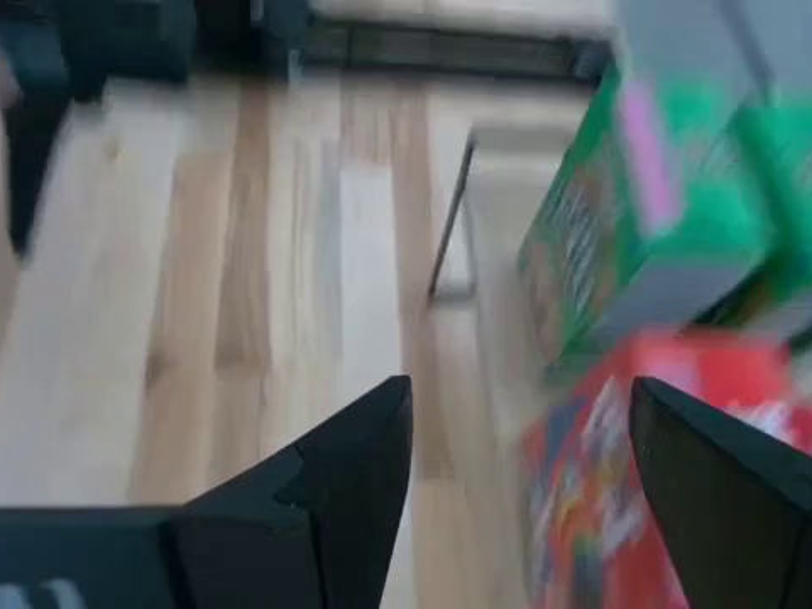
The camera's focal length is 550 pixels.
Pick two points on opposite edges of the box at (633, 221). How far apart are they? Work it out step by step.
Physical span ~ 8.7 cm
Edge pixels: (593, 100), (668, 327)
Span in the image = sqrt((668 - 593)**2 + (327 - 100)**2) = 239 px
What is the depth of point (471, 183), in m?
0.312
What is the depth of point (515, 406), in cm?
25.9
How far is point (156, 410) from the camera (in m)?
0.365
